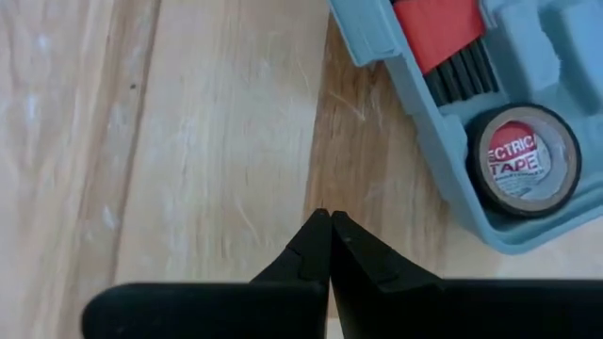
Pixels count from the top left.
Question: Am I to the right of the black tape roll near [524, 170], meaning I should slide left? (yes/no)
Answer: No.

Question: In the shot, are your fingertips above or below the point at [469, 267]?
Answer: Above.

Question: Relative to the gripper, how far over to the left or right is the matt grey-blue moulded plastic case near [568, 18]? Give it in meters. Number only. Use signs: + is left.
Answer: -0.10

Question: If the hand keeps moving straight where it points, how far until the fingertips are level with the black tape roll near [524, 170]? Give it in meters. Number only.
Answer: 0.02

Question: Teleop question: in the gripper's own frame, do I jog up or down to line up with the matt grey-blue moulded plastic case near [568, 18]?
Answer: up

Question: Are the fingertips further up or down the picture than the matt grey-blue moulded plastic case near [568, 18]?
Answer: Down.

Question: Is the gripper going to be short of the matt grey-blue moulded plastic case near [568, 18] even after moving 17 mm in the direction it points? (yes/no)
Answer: Yes.

